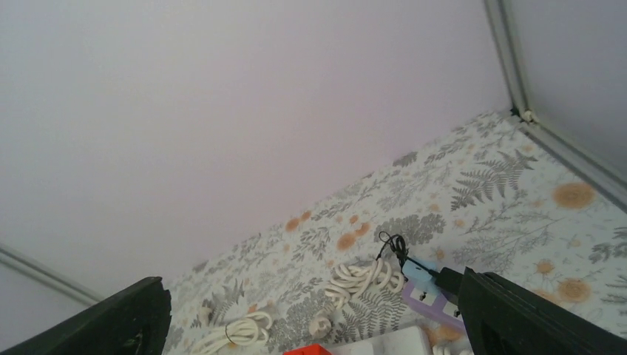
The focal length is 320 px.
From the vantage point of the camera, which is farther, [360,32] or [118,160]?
[118,160]

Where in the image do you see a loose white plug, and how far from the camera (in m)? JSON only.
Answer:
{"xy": [319, 325], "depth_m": 0.494}

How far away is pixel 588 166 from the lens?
0.46 m

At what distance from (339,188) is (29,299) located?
83.3cm

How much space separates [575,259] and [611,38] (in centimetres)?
26.0

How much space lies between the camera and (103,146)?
2.090 feet

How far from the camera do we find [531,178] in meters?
0.49

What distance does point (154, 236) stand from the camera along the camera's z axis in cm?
79.5

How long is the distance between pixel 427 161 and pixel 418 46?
0.730 ft

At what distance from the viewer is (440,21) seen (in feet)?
1.78

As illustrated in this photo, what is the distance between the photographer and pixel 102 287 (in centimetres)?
90.3

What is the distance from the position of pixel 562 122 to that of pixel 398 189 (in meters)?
0.30

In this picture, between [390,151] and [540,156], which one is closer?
[540,156]

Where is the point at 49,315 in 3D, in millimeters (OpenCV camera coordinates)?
(-688, 351, 816)

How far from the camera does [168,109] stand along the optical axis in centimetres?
60.0

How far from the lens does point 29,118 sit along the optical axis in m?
0.59

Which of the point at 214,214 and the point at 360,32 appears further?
the point at 214,214

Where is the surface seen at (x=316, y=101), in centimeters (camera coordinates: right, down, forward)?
(0.2, -15.2, 61.3)
